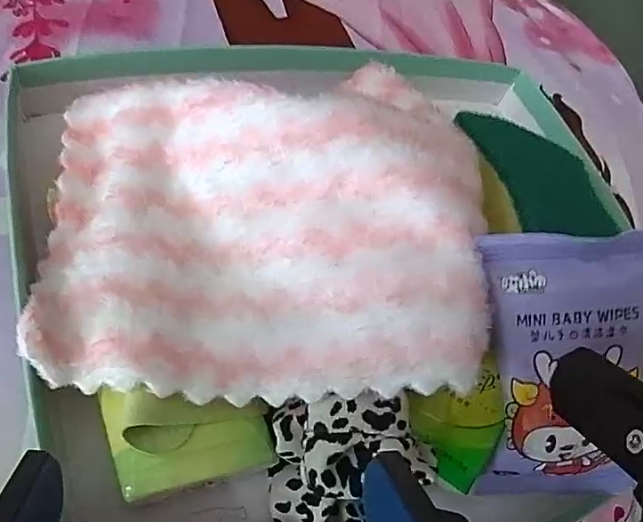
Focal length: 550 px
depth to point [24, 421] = 148 mm.
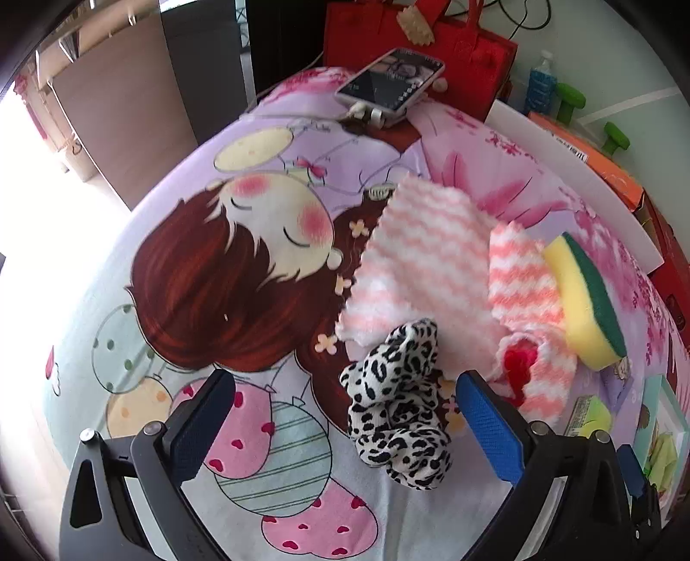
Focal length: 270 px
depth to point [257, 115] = 216 mm.
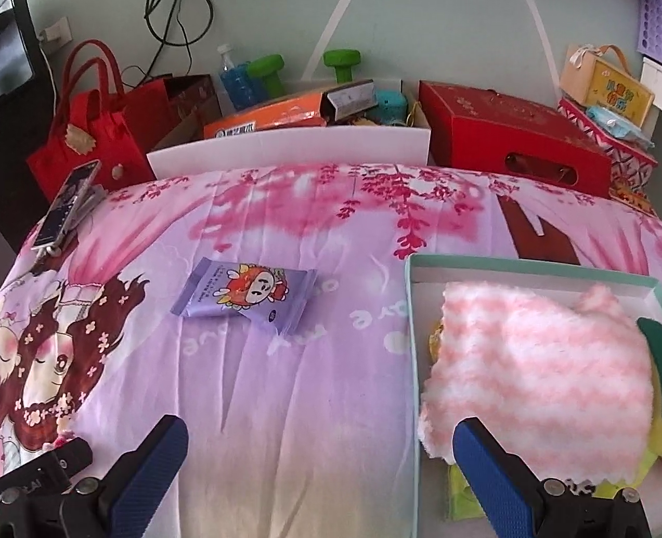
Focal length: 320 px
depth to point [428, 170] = 370 mm.
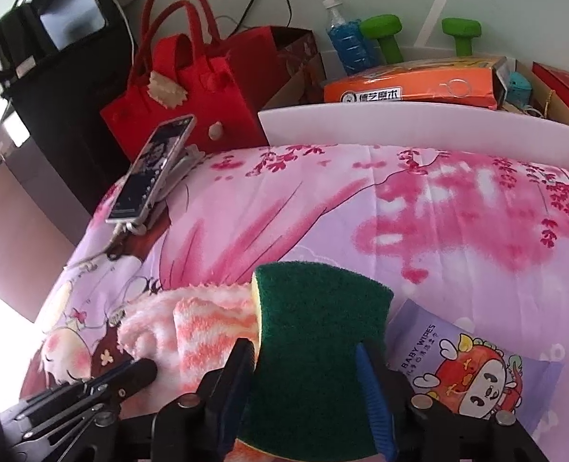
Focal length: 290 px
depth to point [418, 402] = 64 mm.
